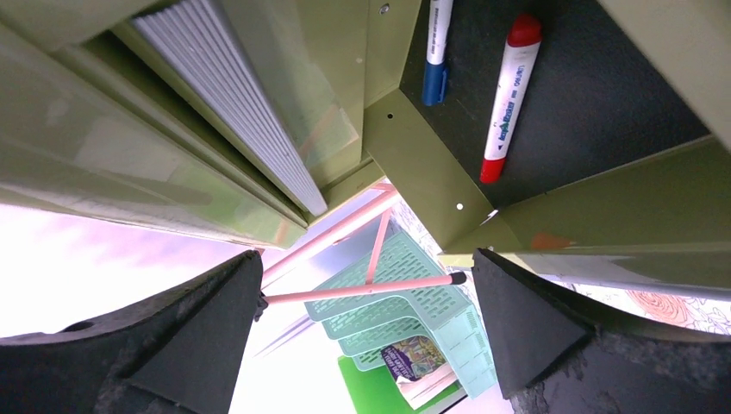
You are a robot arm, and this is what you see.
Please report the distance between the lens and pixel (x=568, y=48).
14.0 centimeters
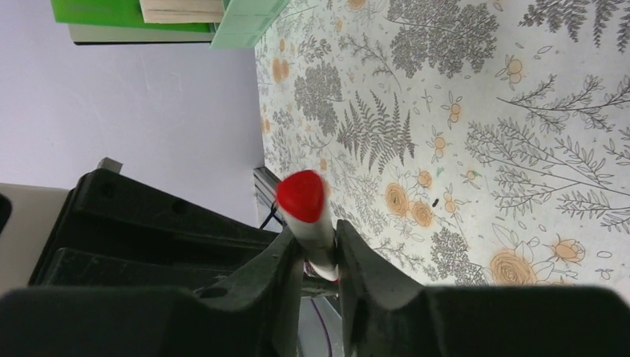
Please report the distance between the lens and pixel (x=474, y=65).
27.0 centimeters
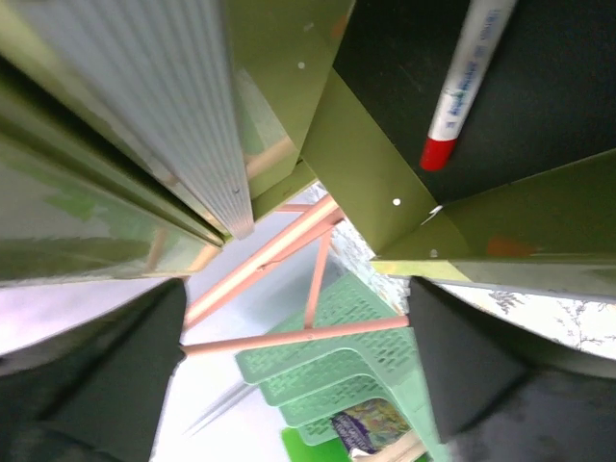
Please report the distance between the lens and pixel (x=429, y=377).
12.6 centimeters
